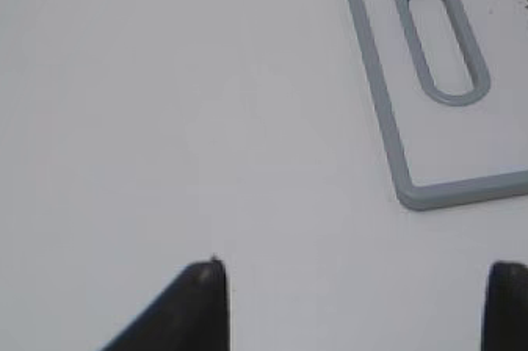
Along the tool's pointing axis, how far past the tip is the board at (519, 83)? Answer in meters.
0.319 meters
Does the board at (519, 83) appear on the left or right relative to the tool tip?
right
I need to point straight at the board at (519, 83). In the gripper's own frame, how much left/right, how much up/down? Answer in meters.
0.098 meters right; 0.063 meters down
